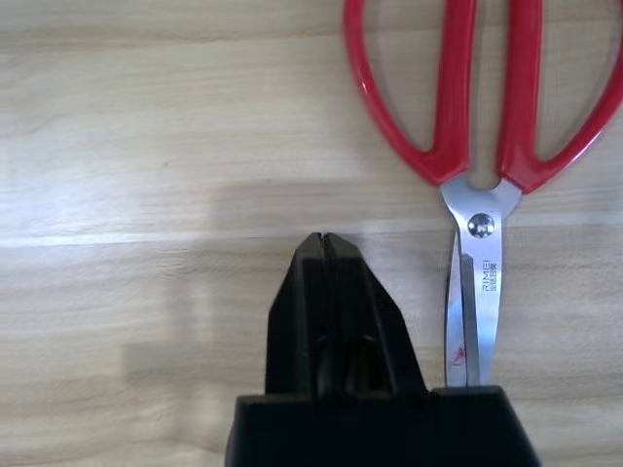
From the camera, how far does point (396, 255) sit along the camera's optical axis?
133 mm

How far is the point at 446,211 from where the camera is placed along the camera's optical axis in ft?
0.44

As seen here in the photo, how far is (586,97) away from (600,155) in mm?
21

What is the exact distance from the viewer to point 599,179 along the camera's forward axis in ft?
0.45

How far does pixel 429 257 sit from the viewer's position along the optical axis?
0.13 metres

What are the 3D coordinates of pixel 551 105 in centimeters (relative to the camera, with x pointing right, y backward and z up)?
(8.4, -13.4, 4.6)

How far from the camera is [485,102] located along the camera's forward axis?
134mm

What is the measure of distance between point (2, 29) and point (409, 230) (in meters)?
0.16

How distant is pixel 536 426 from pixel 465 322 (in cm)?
4.9

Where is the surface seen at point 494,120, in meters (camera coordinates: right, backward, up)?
(0.064, -0.134, 0.040)

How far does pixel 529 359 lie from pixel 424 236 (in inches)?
2.40

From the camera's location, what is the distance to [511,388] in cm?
13.7

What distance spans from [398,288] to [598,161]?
85mm

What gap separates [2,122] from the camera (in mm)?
140

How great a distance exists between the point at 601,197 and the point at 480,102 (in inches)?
2.18

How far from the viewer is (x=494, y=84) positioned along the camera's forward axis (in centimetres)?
13.4

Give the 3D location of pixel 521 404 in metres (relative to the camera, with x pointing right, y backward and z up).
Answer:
(0.076, -0.139, -0.062)

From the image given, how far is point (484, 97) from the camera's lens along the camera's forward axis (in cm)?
13.4
